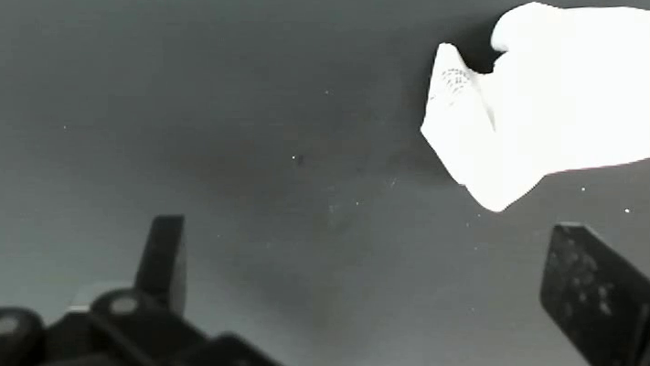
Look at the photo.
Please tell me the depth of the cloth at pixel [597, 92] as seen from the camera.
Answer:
About 44.9 centimetres
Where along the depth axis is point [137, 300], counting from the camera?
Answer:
About 11.4 centimetres
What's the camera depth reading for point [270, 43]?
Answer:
About 42.7 centimetres
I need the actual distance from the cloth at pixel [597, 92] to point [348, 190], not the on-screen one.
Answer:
About 17.0 centimetres
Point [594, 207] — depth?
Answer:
About 49.5 centimetres
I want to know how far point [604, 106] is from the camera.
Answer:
About 45.4 centimetres
